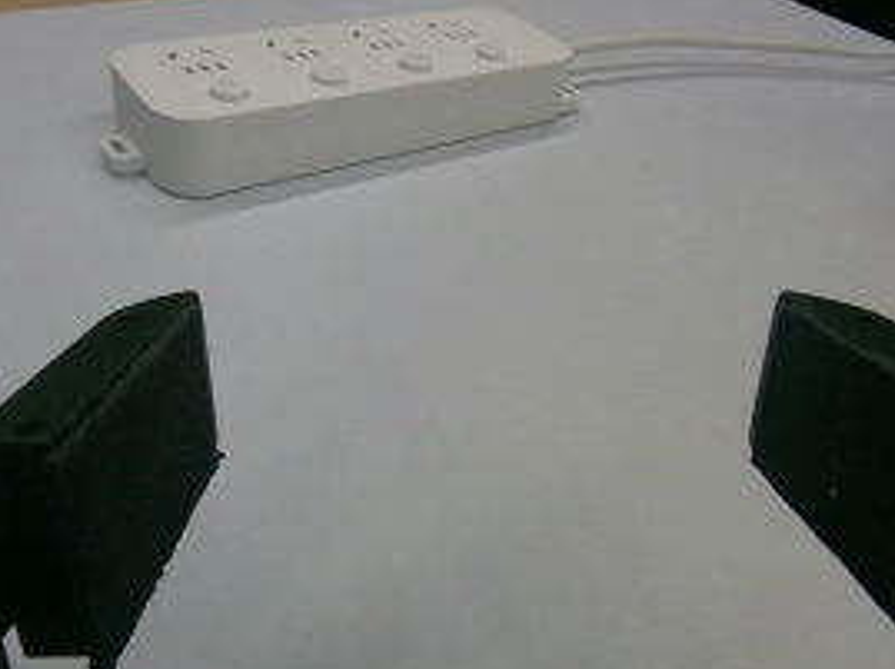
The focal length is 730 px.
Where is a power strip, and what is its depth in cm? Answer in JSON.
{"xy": [247, 108], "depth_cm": 25.7}
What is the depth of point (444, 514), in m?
0.18
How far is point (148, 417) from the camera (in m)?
0.09
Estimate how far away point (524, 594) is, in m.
0.17
